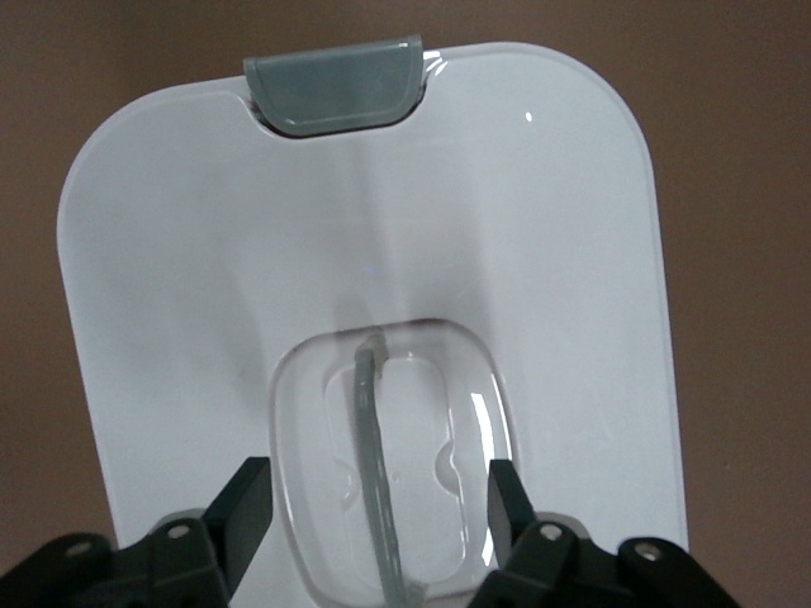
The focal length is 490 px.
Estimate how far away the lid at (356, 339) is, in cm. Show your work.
Actual size ≈ 23.3 cm
Edges: (84, 377), (665, 298)
Size in the image = √((665 - 84)² + (377 - 298)²) = 586 px
Distance = focal length × actual size / size in the image = 490 × 23.3 / 586 = 19.5 cm
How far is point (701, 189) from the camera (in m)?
0.338
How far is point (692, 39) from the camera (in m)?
0.327
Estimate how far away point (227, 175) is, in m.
0.184
